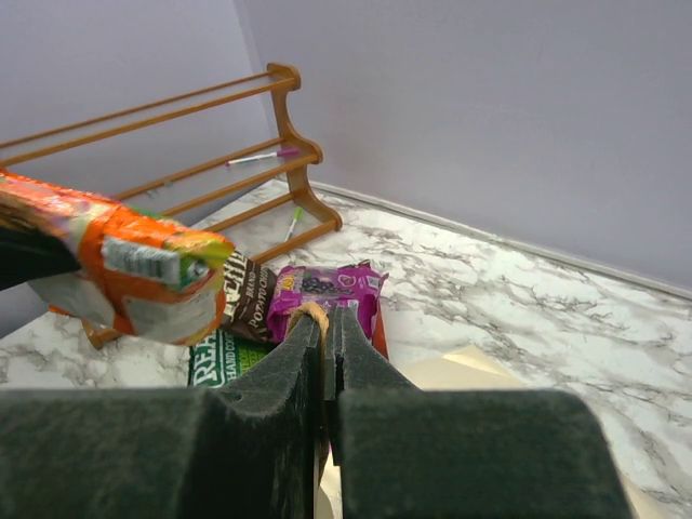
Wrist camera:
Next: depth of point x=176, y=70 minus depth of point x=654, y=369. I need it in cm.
29.8 cm.
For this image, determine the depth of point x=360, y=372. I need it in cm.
8.6 cm.
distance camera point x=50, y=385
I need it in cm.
62.5 cm.
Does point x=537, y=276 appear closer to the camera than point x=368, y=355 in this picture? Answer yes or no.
No.
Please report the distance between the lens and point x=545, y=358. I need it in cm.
58.1 cm.
